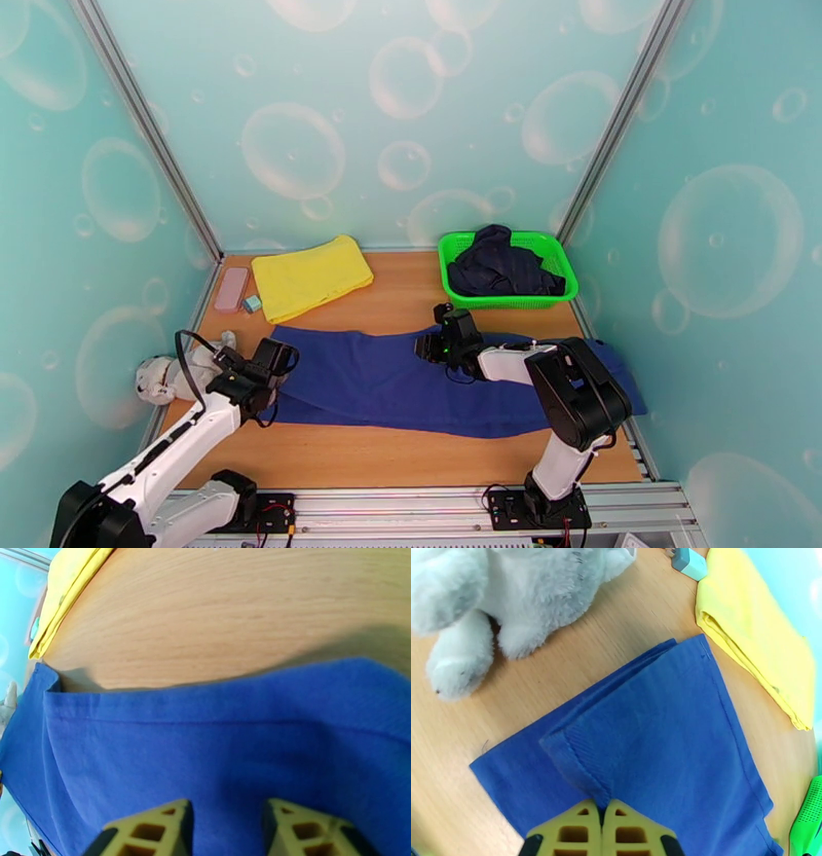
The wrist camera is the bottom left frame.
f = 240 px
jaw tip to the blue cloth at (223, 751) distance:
3cm
